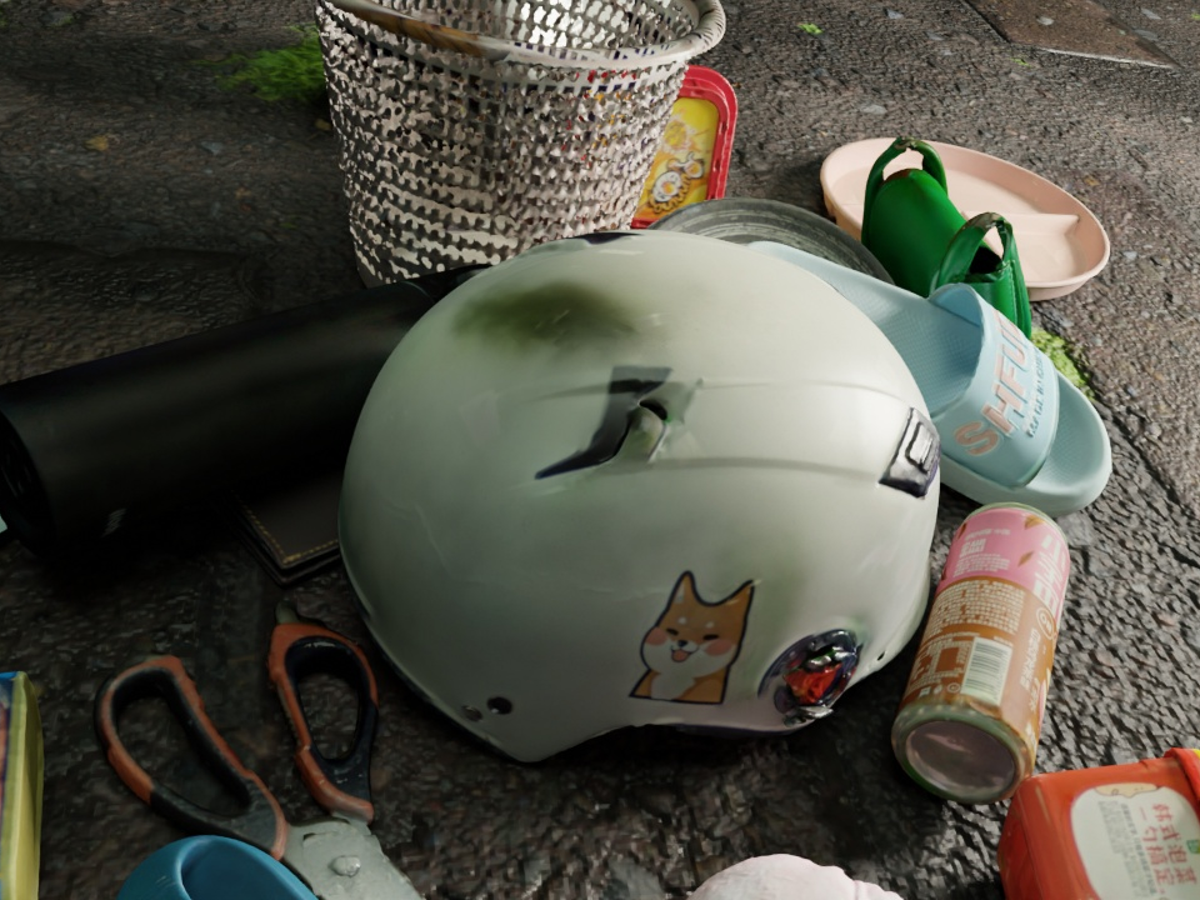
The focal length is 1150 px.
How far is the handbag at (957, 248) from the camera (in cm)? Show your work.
Endpoints: (868, 174), (1031, 331)
Actual size ≈ 14.3 cm
Size in the image = sqrt((1031 - 868)^2 + (331 - 174)^2) = 226 px
Depth = focal length * actual size / size in the image = 1150 * 14.3 / 226 = 72.8 cm
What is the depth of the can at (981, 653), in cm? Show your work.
Endpoints: (1038, 510), (946, 799)
Actual size ≈ 13.6 cm
Size in the image = sqrt((1038 - 946)^2 + (799 - 510)^2) = 303 px
Depth = focal length * actual size / size in the image = 1150 * 13.6 / 303 = 51.6 cm
